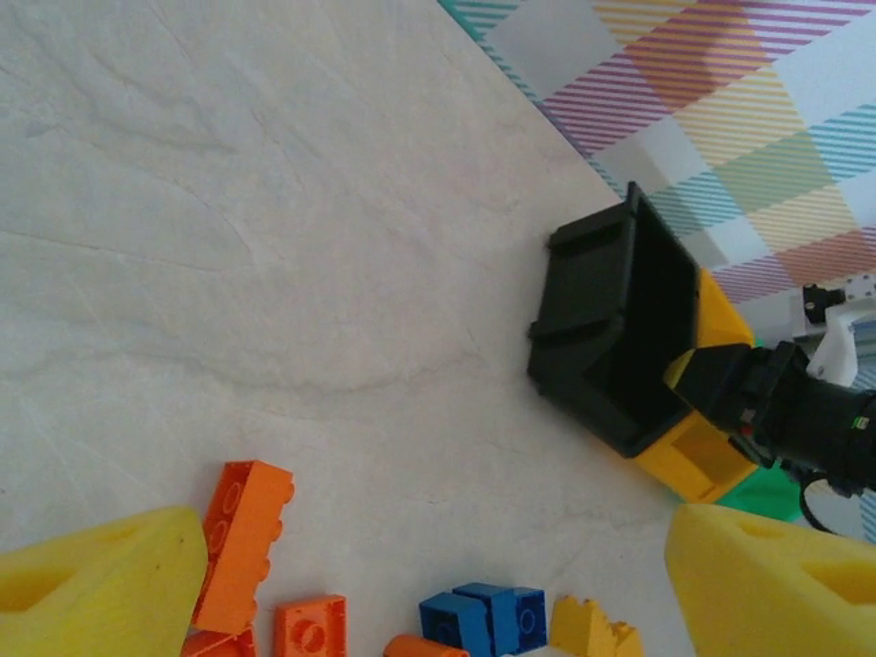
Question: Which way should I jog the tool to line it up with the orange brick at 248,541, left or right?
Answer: Left, that's it.

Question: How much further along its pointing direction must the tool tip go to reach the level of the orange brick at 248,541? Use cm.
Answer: About 8.8 cm.

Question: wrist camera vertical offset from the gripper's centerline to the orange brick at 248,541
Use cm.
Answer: Go 9.8 cm down.

